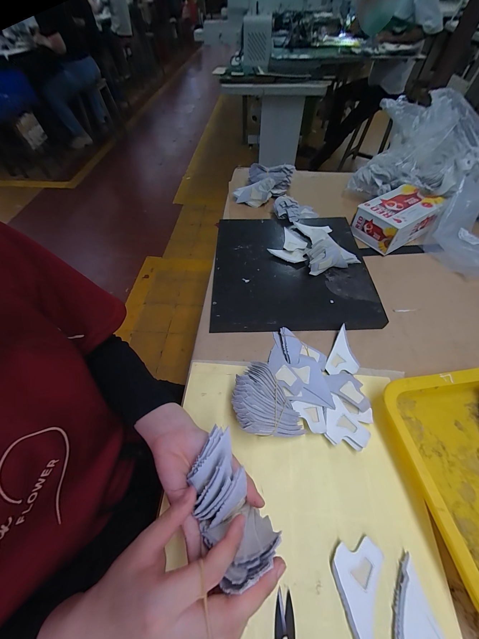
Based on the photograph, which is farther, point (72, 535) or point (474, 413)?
point (474, 413)

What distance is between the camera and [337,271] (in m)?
0.45

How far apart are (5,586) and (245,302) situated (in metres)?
0.41

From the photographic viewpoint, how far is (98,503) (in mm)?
320

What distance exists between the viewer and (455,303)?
436mm

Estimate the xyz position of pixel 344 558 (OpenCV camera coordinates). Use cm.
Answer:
(11.4, 25.8, 25.0)

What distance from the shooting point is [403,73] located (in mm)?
1384

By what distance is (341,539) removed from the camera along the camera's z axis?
10.14 inches

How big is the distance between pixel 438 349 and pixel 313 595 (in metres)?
0.38

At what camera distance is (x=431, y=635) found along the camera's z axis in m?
0.22

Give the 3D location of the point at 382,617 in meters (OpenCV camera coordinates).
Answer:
(0.141, 0.294, 0.229)

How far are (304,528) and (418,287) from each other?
17.71 inches

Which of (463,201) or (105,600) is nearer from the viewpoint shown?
(105,600)

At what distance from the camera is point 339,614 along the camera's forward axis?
0.751 ft

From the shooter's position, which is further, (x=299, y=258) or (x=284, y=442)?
(x=299, y=258)

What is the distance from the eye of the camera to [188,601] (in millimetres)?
164

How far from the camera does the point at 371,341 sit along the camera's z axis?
39.8cm

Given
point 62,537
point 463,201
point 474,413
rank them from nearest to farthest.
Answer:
point 62,537 → point 474,413 → point 463,201

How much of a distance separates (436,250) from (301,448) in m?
0.50

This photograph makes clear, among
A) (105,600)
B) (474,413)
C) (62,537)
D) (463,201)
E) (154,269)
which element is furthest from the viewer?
(154,269)

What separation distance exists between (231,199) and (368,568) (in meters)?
0.70

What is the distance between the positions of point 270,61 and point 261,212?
3.687ft

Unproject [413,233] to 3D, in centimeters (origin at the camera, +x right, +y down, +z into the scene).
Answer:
(37.2, -18.4, 49.4)
